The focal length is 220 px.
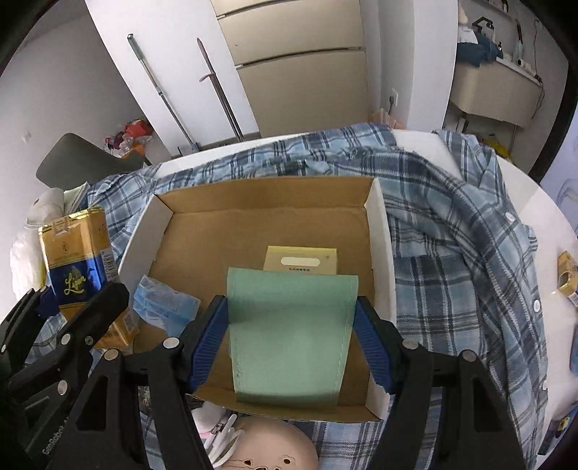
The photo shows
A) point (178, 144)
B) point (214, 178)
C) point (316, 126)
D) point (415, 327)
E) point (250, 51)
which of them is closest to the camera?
point (415, 327)

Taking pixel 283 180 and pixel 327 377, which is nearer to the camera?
pixel 327 377

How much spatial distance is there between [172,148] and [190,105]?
46.5cm

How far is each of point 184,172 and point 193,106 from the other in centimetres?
139.0

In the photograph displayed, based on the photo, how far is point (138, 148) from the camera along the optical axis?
108.5cm

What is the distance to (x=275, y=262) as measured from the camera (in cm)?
17.2

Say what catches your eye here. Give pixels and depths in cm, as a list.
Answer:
- pale yellow flat packet (302, 259): 16.9 cm
- green pouch (289, 333): 11.5 cm
- light blue plastic-wrapped pack (163, 304): 16.4 cm

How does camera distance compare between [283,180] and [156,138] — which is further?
[156,138]

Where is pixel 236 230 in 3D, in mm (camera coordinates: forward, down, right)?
(222, -12, -52)

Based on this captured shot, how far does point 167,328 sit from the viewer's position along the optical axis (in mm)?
159

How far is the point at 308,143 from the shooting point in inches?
10.71

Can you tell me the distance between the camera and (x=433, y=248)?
0.174 metres

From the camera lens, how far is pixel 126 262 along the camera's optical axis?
0.609 feet

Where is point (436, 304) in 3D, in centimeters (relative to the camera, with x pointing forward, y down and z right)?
(15.0, 5.2, 12.5)

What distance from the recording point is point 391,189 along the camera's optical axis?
209mm

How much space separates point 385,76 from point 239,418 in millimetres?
1576

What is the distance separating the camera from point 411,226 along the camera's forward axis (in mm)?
188

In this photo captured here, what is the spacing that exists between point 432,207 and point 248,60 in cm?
87.9
